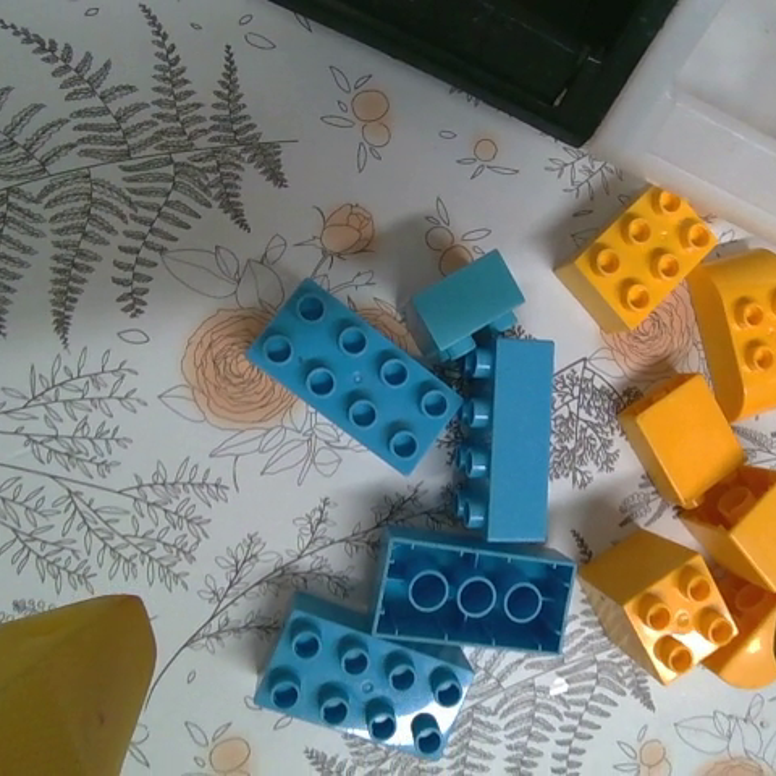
Question: Which way should I push the small blue brick near <337, 678> to get it farther from the blue lego near <472, 299>: right or left, from the camera's view?
Answer: left

Question: If the photo were read like a map with north at the top, which of the blue lego near <472, 299> or the small blue brick near <337, 678> would be further north?
Answer: the blue lego

Question: If the image is rotated 180 degrees, which side of the blue lego near <472, 299> does the small blue brick near <337, 678> end up on: left or right?
Answer: right

